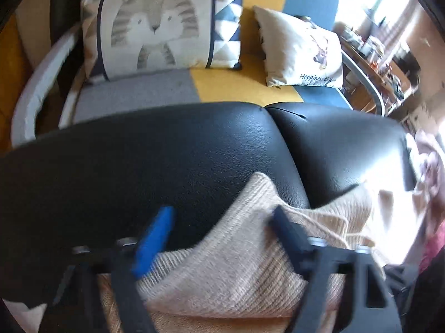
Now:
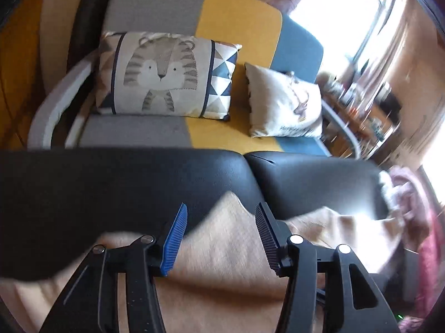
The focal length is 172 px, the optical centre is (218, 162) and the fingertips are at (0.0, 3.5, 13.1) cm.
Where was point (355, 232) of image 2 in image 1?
[392, 210]
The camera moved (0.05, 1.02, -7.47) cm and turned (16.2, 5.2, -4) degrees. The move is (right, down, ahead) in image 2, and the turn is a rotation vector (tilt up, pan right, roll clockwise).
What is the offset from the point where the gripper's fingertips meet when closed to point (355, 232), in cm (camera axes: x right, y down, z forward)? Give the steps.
Same point in image 1: (392, 210)
Lens distortion: too large to triangulate
Estimated depth ~ 20.1 cm
Right of the camera ~ 22.9 cm
Down from the camera ~ 11.7 cm
Offset = (right, down, depth) - fingertips = (22.9, 11.7, 20.1) - (0.0, 3.5, 13.1) = (22.9, 8.2, 7.0) cm
Is that point where the fingertips would close? no
